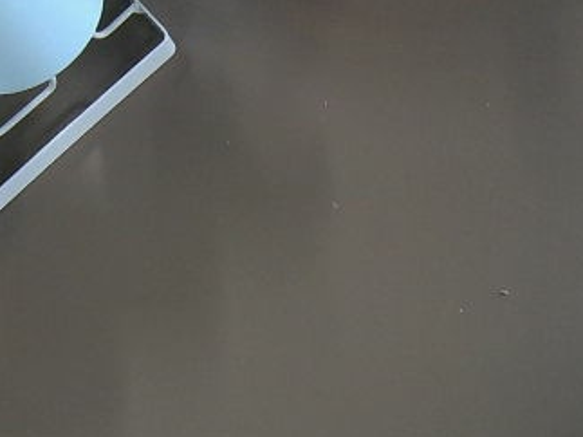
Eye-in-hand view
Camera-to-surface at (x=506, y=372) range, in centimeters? Around 37.6 centimeters.
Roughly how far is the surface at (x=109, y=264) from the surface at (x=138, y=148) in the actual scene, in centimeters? Around 6.0 centimeters.
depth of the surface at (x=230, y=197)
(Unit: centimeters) Around 41.5 centimeters.
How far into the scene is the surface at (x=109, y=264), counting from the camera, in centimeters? Around 41.5 centimeters.
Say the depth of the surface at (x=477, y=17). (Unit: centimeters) Around 41.9 centimeters.
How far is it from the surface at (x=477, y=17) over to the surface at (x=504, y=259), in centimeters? Around 12.3 centimeters.
